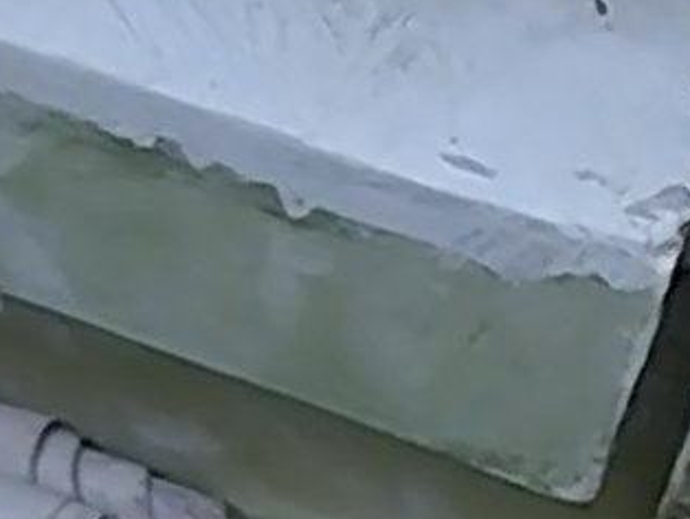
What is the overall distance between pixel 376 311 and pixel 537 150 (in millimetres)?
46

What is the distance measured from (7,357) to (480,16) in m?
0.27

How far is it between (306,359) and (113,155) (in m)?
0.06

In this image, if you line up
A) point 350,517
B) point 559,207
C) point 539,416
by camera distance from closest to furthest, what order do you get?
point 559,207, point 539,416, point 350,517

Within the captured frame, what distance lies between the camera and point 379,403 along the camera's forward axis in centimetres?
31.1

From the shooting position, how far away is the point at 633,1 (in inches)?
11.56

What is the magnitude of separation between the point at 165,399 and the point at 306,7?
9.37 inches

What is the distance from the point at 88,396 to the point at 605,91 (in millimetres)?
280

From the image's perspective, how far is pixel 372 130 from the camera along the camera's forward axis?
0.877 ft

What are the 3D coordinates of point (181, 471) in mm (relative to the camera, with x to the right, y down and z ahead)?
(-55, 72, 517)

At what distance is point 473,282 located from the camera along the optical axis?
273mm

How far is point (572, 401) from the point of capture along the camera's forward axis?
0.29m

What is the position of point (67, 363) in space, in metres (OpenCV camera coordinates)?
(-0.091, 0.034, 0.503)

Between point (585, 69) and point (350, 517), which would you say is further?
point (350, 517)

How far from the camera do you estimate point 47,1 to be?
0.28 m

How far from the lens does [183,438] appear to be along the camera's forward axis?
510 mm

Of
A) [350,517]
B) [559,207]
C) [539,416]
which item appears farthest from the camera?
[350,517]

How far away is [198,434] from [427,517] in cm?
8.0

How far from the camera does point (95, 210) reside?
30.0cm

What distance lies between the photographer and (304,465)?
1.629 ft

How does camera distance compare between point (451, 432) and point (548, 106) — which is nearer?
point (548, 106)

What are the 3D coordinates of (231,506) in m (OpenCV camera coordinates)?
(-0.039, 0.084, 0.520)

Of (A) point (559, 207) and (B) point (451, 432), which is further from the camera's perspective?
(B) point (451, 432)
